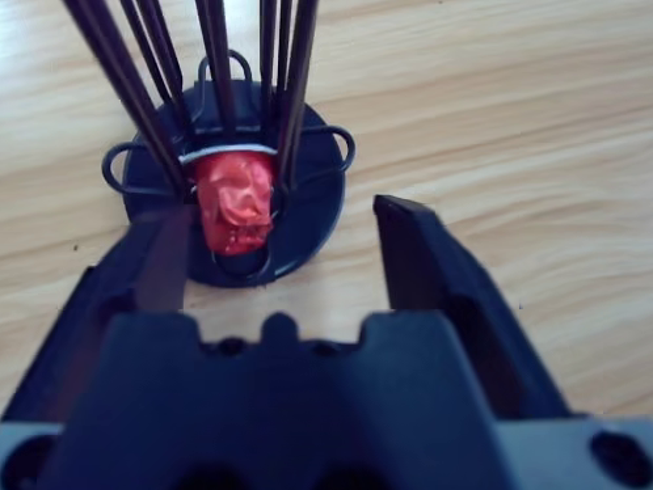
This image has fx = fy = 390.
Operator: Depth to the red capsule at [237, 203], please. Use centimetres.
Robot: Roughly 11.9 centimetres.
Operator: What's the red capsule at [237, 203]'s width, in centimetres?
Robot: Something like 2.4 centimetres.
